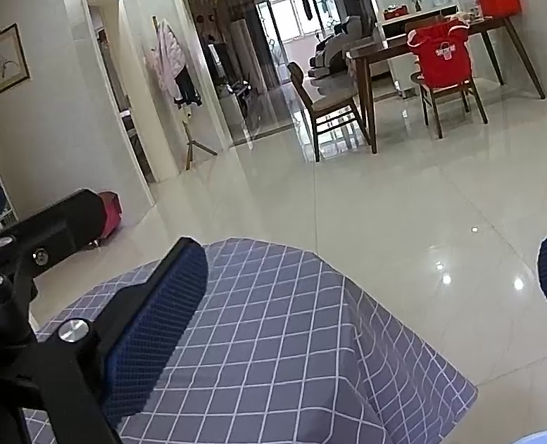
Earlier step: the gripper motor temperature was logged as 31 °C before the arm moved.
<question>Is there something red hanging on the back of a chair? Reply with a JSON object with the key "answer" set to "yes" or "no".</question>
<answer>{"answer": "yes"}</answer>
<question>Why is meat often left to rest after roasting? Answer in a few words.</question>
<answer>To keep its juices in</answer>
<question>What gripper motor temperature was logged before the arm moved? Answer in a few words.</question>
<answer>31 °C</answer>
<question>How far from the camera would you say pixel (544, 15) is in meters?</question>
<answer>2.31 metres</answer>
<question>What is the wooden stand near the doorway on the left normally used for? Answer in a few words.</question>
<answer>Hanging coats and clothes</answer>
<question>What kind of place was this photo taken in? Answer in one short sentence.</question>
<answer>It was taken inside a home with a shiny tiled floor.</answer>
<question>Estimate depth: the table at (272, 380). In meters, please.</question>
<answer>0.41 metres</answer>
